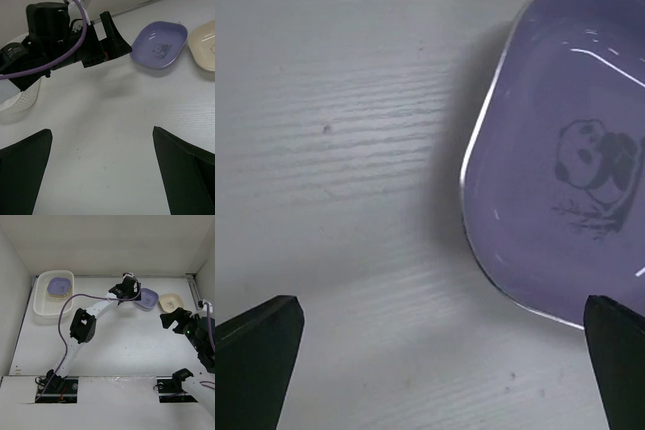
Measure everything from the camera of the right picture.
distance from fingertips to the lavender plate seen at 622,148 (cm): 13.3
